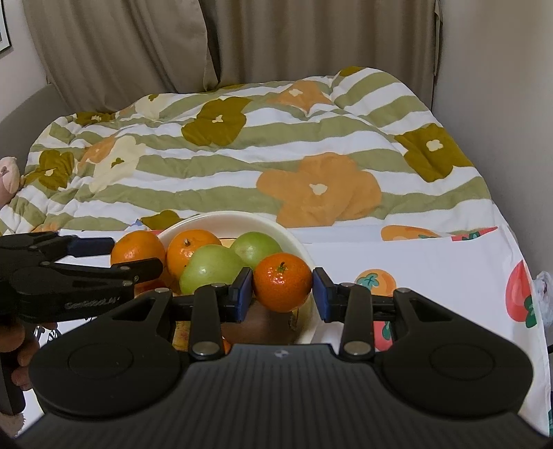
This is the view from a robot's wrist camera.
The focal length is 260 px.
- depth at the striped floral quilt at pixel [242, 155]: 710mm
- closer to viewer the cream bowl at pixel [221, 221] vs point [219, 379]: point [219, 379]
- closer to viewer point [128, 149] vs the small mandarin at pixel [282, 287]: the small mandarin at pixel [282, 287]
- camera range to point [157, 13]: 760mm
- camera depth of point [190, 212]: 608mm
- point [361, 115] z-depth: 818mm
- range delta point [162, 116] minus point [181, 3]: 301mm
